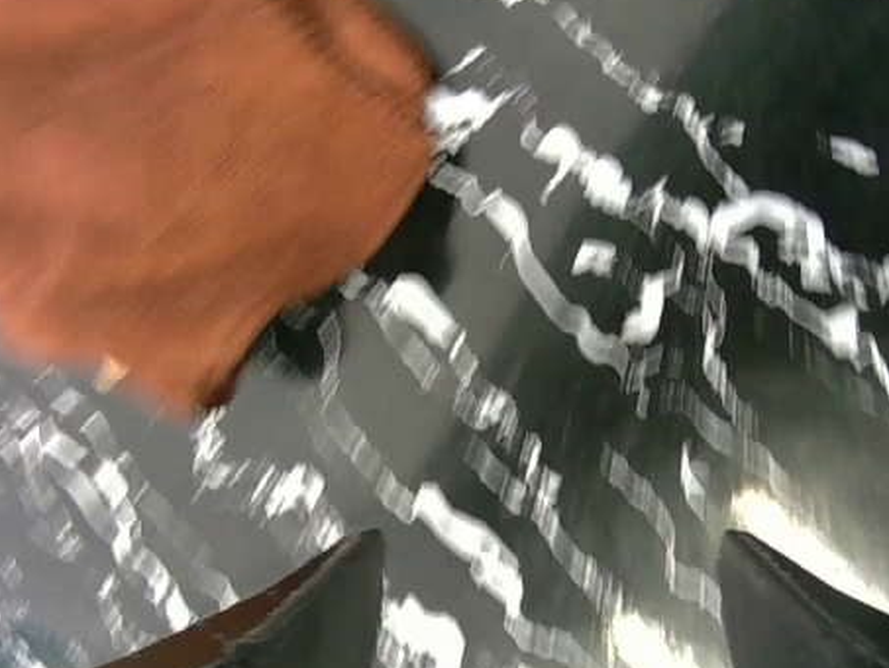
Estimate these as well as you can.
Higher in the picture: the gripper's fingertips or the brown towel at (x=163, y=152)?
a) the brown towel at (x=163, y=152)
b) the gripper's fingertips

a)

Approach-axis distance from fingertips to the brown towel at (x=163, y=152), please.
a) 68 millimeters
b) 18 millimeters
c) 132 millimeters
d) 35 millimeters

c)

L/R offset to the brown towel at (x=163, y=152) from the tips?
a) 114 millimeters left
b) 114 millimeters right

a)

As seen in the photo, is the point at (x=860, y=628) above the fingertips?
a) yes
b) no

b)

